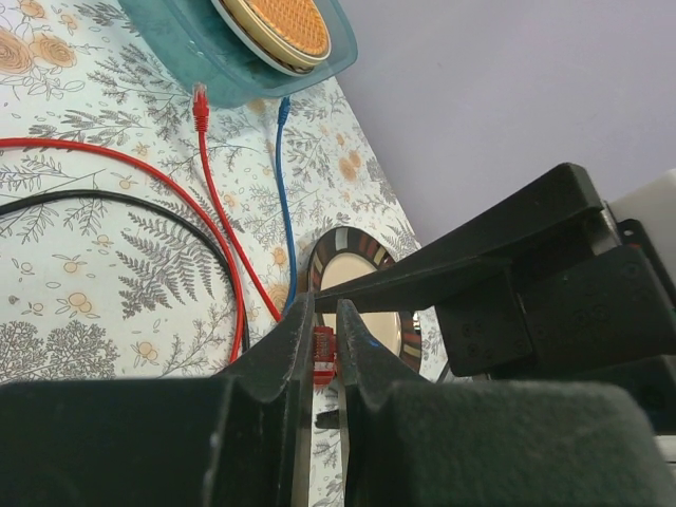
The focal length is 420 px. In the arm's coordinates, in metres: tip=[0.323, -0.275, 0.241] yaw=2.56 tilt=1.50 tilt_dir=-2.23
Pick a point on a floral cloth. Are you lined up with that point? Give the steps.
Floral cloth: at (113, 293)
Spot straight below the gripper: (85, 408)
Error right in the picture ~ -0.007 m (as if seen from straight overhead; perspective puts the point's pixel right of the landing spot)
Error up in the picture ~ 0.083 m
Picture right, in the arm's axes = (cos(yaw), sin(yaw)) = (cos(2.56), sin(2.56)) = (-0.836, 0.549)
Picture up, in the arm's axes = (-sin(yaw), cos(yaw)) = (-0.549, -0.836)
Move = error right * picture right + error up * picture up = -0.007 * (-0.836, 0.549) + 0.083 * (-0.549, -0.836) = (-0.040, -0.073) m
New position = tip + move = (0.323, -0.275) + (-0.040, -0.073) = (0.283, -0.348) m
Length of the move = sqrt((-0.040)**2 + (-0.073)**2) = 0.083 m
Lined up (within 0.02 m)? 0.083 >= 0.02, so no
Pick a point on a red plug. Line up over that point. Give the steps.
Red plug: at (201, 105)
Spot straight below the gripper: (85, 408)
Error right in the picture ~ 0.008 m
Error up in the picture ~ 0.303 m
Picture right, in the arm's axes = (cos(yaw), sin(yaw)) = (cos(2.56), sin(2.56)) = (-0.836, 0.549)
Picture up, in the arm's axes = (-sin(yaw), cos(yaw)) = (-0.549, -0.836)
Move = error right * picture right + error up * picture up = 0.008 * (-0.836, 0.549) + 0.303 * (-0.549, -0.836) = (-0.173, -0.249) m
New position = tip + move = (0.323, -0.275) + (-0.173, -0.249) = (0.150, -0.524) m
Length of the move = sqrt((-0.173)**2 + (-0.249)**2) = 0.303 m
Lined up to begin with (within 0.02 m)? 0.303 >= 0.02, so no
